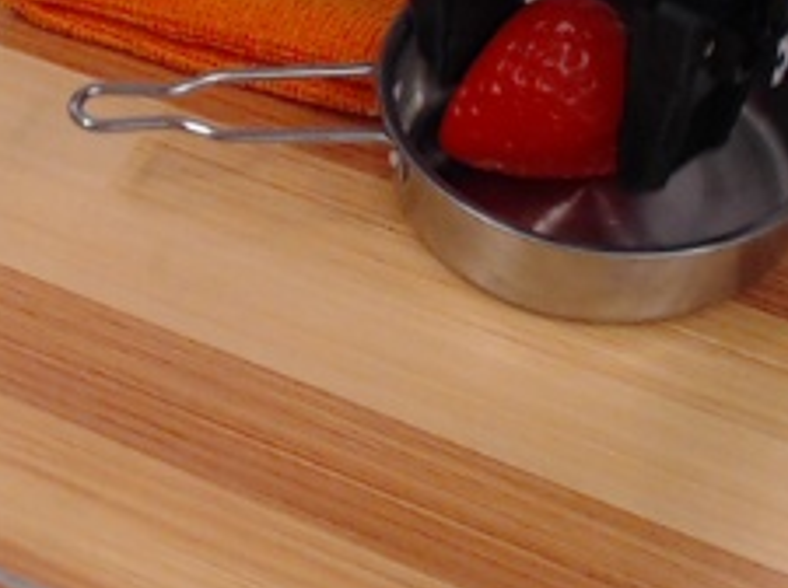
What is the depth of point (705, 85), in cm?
41.4
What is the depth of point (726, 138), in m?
0.442
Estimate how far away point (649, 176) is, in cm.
43.2
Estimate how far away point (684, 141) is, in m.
0.439
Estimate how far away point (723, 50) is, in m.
0.411
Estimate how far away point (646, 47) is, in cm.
41.3
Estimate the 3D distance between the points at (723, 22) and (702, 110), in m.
0.035
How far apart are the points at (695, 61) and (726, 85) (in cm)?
3.2
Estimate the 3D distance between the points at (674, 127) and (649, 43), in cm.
1.9
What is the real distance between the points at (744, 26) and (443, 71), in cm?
8.2
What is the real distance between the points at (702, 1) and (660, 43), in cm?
1.2
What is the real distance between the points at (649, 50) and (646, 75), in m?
0.006
